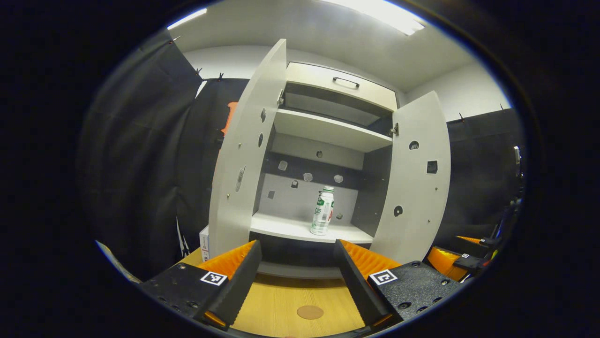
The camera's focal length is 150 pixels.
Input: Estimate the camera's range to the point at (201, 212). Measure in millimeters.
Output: 853mm
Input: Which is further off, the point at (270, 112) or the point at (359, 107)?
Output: The point at (359, 107)
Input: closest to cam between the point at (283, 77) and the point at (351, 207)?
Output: The point at (283, 77)
